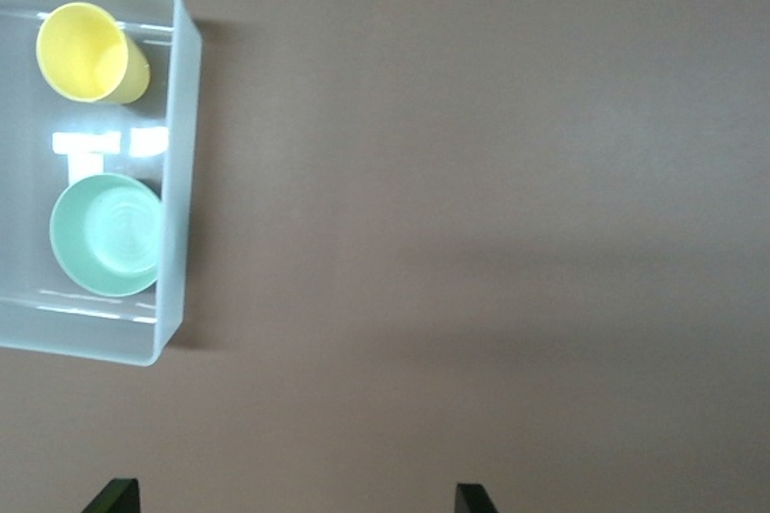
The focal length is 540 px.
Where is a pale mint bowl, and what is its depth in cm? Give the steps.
Position in the image: (105, 232)
Opposite edges: (105, 174), (105, 295)
Span in pixels = 295 - 174 = 121 px
Real span ≈ 12.1 cm
Depth = focal length * real span / span in pixels = 540 * 12.1 / 121 = 54.0 cm
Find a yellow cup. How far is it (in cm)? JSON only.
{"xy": [84, 51], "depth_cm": 49.4}
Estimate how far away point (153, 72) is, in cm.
52.9
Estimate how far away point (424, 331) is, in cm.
57.6
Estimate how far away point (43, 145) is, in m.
0.548
